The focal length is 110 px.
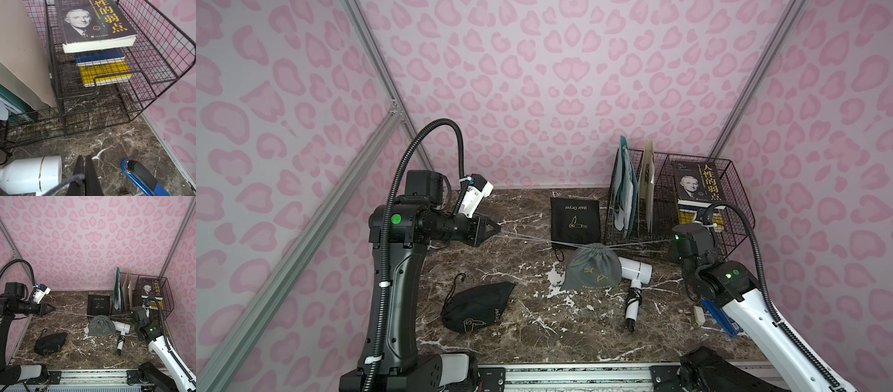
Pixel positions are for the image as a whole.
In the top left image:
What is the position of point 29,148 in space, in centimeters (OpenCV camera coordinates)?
(-20.3, 13.9, 29.8)

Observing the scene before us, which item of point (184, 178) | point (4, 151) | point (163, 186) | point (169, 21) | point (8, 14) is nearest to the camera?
point (8, 14)

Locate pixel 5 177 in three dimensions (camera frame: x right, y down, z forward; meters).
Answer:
(-0.197, 0.158, 0.208)

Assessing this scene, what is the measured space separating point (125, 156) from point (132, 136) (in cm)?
6.4

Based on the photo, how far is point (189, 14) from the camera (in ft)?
0.922

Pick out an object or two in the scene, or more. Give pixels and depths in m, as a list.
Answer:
- white hair dryer (26, 174): 0.218 m

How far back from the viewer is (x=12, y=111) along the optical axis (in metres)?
0.248

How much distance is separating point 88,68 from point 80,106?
0.139 meters

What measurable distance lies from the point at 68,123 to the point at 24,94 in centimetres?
16.6

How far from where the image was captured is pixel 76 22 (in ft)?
0.766

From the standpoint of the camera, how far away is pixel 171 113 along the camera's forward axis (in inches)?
15.60

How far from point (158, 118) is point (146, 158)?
15.9 centimetres

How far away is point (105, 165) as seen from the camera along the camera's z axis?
0.317 m

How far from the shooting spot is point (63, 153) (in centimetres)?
30.9

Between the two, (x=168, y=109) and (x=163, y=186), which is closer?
(x=163, y=186)

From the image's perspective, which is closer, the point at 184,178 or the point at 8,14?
the point at 8,14

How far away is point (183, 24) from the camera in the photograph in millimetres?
296

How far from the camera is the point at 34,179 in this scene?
0.717ft
